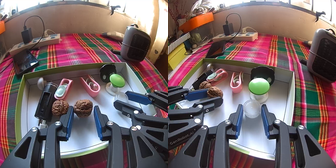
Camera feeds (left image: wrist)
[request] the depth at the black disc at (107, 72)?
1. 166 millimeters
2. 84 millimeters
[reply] 1
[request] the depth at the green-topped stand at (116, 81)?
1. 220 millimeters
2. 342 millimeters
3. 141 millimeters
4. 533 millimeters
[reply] 3
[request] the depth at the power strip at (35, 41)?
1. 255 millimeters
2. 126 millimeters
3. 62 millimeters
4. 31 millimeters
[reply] 1
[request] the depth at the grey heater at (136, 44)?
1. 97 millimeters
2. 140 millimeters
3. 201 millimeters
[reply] 3
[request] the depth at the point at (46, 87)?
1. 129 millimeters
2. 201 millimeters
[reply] 1
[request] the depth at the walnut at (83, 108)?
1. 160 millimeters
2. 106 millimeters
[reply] 2
